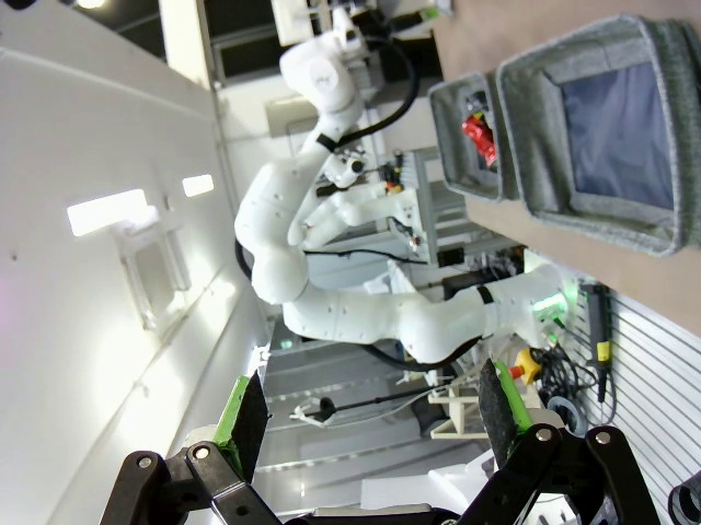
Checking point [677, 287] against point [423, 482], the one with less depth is point [677, 287].
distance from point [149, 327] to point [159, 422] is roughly 0.65 m
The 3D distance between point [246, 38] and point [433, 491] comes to 6.20 m.
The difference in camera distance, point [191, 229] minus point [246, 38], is -1.53 m.
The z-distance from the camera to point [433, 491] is 1.15 m.
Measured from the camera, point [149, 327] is 2.49 m away.
